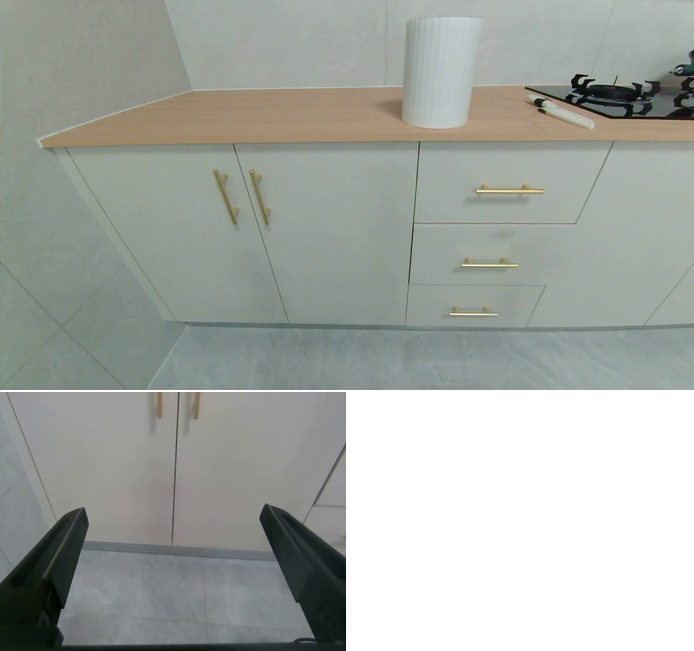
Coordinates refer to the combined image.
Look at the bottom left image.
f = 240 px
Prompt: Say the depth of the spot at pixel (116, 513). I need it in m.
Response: ~0.782 meters

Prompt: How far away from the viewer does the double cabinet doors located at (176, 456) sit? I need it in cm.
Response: ~62.9 centimeters

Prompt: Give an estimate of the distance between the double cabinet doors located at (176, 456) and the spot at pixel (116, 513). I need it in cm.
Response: ~29.1 centimeters

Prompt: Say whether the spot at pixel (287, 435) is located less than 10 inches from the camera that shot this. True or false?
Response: false

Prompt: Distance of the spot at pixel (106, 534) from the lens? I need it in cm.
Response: ~86.0 centimeters

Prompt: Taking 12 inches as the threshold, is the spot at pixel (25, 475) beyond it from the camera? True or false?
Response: true

